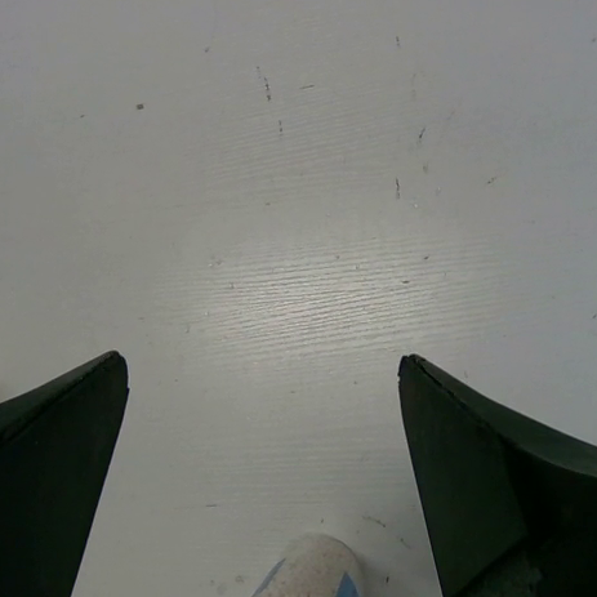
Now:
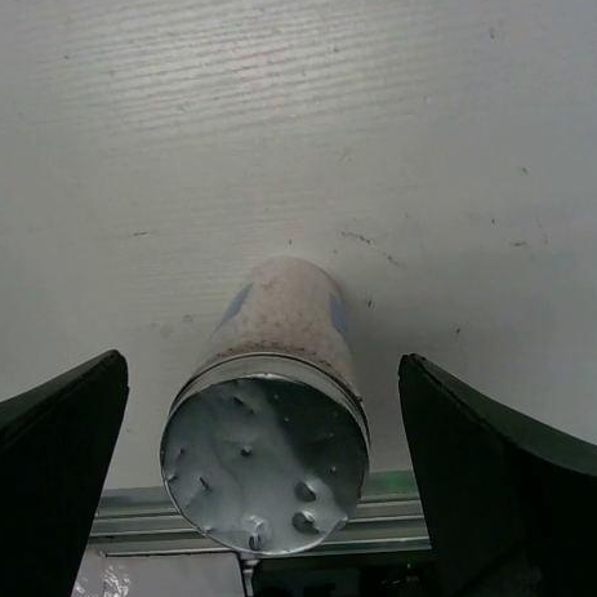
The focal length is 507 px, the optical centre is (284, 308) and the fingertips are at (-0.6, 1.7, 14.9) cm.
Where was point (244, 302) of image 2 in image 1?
[273, 578]
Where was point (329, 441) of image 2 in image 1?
out of view
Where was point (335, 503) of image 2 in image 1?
out of view
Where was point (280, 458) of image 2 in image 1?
out of view
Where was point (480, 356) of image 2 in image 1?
out of view
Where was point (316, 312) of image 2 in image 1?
[322, 594]
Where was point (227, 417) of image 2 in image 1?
out of view
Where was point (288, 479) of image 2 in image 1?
out of view
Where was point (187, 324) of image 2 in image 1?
[238, 584]
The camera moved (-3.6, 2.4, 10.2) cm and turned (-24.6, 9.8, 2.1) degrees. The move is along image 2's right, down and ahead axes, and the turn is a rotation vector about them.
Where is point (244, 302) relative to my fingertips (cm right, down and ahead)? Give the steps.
In image 1: (273, 578)
Lens distortion: small
With the camera's turn undone = (273, 578) rotated by (24.6, -9.8, -2.1) degrees = (195, 342)
Parallax in x = 195 - 244 = -49 px
Pixels from centre = 195 - 284 = -89 px
Depth = (focal length * move right - pixels from centre * move ahead) / parallax = (507 * (-3.6) - (-89) * 10.2) / (-49) = (-1825.2 - (-907.8)) / (-49) = -917.4 / (-49) = 18.7 cm
Right of the camera = (x - centre x) * depth / focal length = (244 - 284) * 18.7 / 507 = -1.5 cm
Down from the camera = (y - centre y) * depth / focal length = (302 - 308) * 18.7 / 507 = -0.2 cm
From the fingertips = (right, down, depth) - fingertips = (-1.5, -0.2, 18.7) - (-0.6, 1.7, 14.9) = (-0.9, -1.9, 3.8) cm
Between the fingers? no
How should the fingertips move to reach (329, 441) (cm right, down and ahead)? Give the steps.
In image 1: out of view, so can't triangulate
Depth by eye ~ 13.2 cm
Right of the camera = (x - centre x) * depth / focal length = (329 - 284) * 13.2 / 507 = 1.2 cm
Down from the camera = (y - centre y) * depth / focal length = (441 - 308) * 13.2 / 507 = 3.5 cm
From the fingertips = (right, down, depth) - fingertips = (1.2, 3.5, 13.2) - (-0.6, 1.7, 14.9) = (1.8, 1.8, -1.7) cm
Between the fingers? maybe
